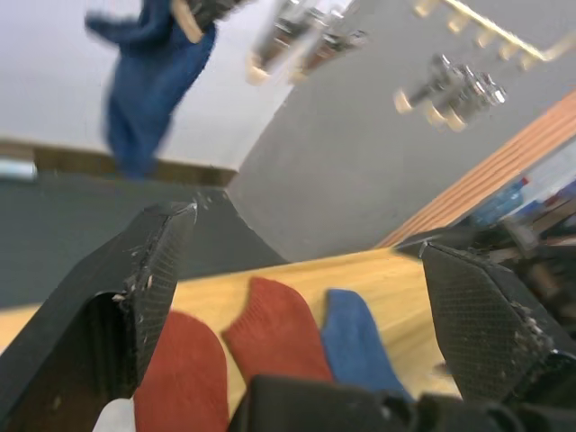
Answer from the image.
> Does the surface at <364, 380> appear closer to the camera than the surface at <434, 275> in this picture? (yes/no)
no
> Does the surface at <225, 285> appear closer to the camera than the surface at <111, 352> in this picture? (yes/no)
no
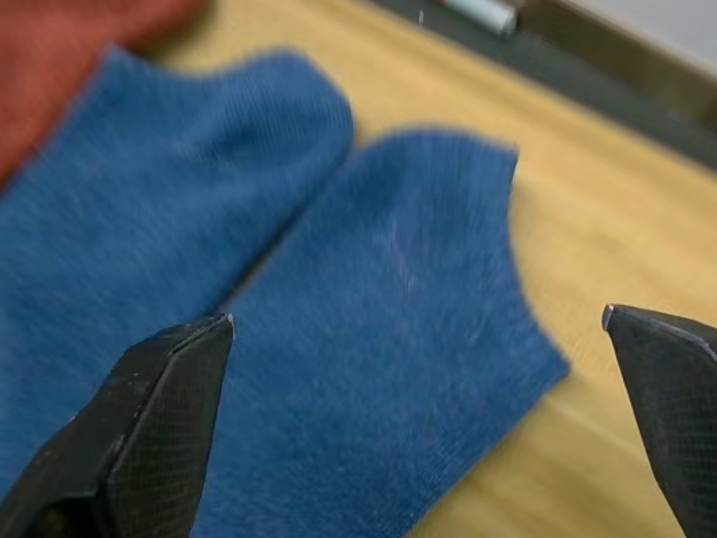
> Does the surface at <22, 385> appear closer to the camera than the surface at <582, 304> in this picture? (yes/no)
yes
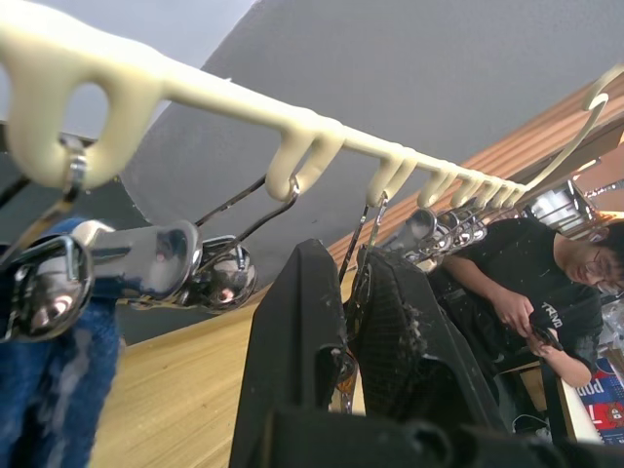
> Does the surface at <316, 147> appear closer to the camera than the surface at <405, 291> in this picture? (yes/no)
no
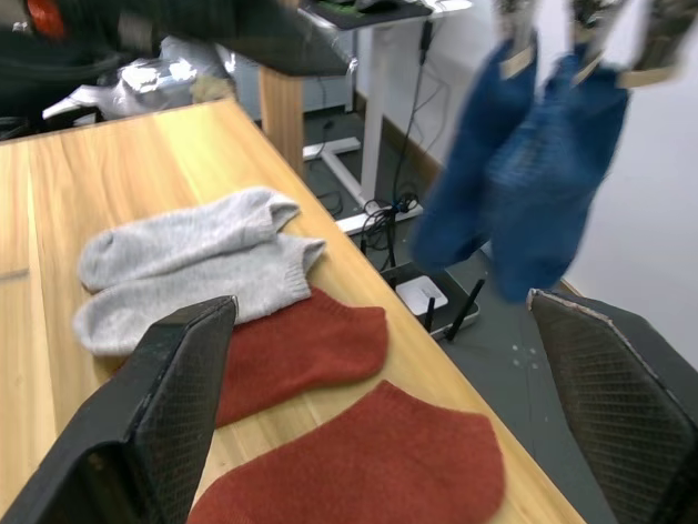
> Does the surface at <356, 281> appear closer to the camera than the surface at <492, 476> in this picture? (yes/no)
no
